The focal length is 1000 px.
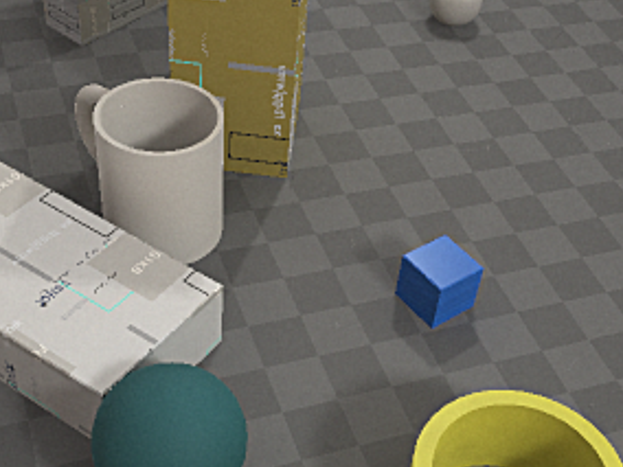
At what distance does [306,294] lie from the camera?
54.7cm

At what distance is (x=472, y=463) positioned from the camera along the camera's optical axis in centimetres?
47.1

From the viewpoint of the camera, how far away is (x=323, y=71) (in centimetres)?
70.6

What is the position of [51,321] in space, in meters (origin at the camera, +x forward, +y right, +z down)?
(0.465, -0.119, 0.041)

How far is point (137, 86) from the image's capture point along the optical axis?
1.789 ft

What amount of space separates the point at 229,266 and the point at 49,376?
0.444 feet

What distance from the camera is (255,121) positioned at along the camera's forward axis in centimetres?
59.1

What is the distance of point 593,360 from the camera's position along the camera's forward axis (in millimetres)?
528

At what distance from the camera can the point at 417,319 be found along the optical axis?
0.540m

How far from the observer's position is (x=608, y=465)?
420 millimetres

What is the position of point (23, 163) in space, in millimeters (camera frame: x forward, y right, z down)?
(610, -172, -41)

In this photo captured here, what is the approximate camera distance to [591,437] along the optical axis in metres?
0.431

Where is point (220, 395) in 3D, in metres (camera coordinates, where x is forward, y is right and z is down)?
(0.419, -0.038, 0.068)
